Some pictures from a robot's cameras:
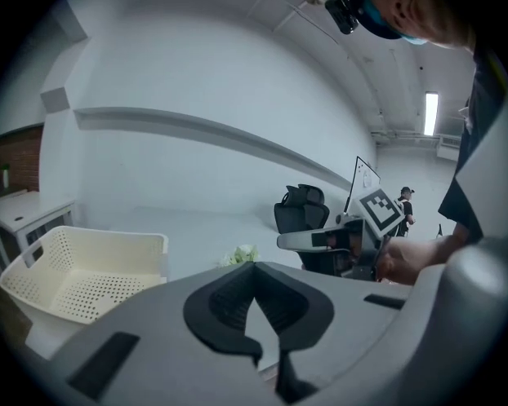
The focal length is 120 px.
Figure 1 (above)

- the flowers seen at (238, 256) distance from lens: 0.400m
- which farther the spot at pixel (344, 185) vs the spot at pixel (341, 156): the spot at pixel (344, 185)
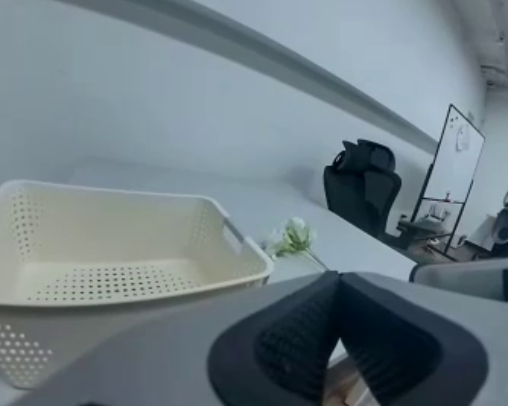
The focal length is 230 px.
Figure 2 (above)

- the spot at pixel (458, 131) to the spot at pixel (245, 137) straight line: 1.932m
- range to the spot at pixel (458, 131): 1.476m
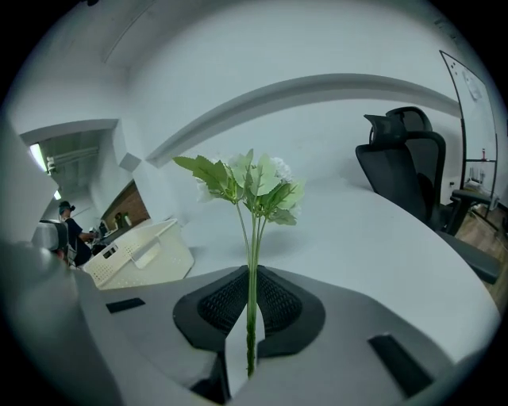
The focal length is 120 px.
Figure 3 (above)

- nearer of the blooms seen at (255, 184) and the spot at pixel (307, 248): the blooms seen at (255, 184)
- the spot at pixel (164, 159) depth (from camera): 1.164m
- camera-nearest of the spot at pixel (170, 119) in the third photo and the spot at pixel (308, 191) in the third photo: the spot at pixel (308, 191) in the third photo
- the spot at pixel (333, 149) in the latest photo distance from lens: 0.782m
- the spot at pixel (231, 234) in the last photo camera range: 0.423m
